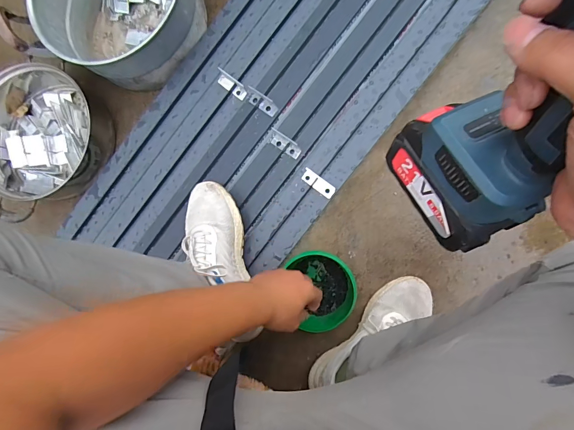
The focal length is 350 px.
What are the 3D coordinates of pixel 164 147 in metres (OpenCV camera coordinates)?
(-0.242, -0.134, 0.691)

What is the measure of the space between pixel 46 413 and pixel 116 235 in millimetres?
540

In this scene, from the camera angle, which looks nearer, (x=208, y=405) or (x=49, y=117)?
(x=208, y=405)

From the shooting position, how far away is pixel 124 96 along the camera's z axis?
2.512 ft

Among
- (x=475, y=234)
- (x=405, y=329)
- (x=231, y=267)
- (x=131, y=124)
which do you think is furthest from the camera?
(x=131, y=124)

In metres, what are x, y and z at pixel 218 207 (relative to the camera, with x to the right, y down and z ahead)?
(-0.117, -0.012, 0.592)

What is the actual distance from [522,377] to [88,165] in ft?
2.537

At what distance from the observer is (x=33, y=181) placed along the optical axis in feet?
2.436

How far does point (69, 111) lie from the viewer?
0.739 m

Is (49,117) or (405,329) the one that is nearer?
(405,329)

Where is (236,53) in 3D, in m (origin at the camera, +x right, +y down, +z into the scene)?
(-0.098, -0.314, 0.676)

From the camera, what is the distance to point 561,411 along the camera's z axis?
238mm

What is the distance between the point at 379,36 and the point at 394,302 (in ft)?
1.561

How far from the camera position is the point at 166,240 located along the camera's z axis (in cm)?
67.2

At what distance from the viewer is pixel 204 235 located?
568mm

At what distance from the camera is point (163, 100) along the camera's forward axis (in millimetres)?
690

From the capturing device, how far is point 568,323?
250mm

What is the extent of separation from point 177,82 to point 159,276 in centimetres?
41.9

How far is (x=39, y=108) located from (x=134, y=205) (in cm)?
32.9

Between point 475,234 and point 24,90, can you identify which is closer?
point 475,234

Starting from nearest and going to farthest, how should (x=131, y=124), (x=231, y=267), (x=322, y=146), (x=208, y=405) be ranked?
(x=208, y=405)
(x=231, y=267)
(x=322, y=146)
(x=131, y=124)

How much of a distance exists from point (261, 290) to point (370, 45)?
1.596 feet

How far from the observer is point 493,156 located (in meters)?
0.238
